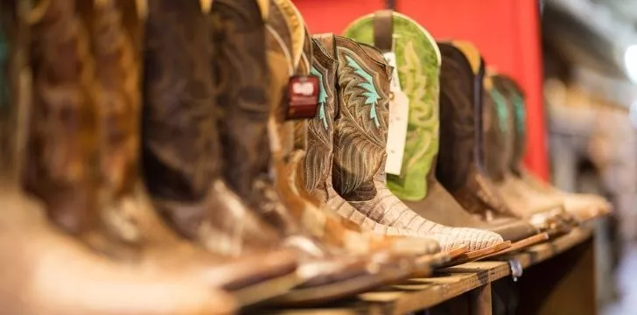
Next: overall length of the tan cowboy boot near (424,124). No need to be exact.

1 ft

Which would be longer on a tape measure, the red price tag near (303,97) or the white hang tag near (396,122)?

the white hang tag

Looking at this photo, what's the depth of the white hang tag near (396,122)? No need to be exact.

7 ft

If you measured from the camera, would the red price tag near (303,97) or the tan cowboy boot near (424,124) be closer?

the red price tag

